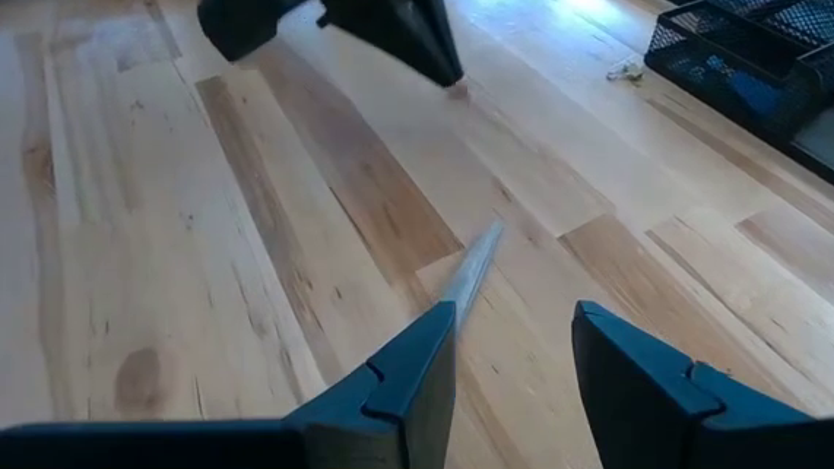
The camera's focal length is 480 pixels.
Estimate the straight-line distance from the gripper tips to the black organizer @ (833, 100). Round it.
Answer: 14 inches
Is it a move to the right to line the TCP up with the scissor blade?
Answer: no
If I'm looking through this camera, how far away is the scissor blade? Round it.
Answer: 9 inches
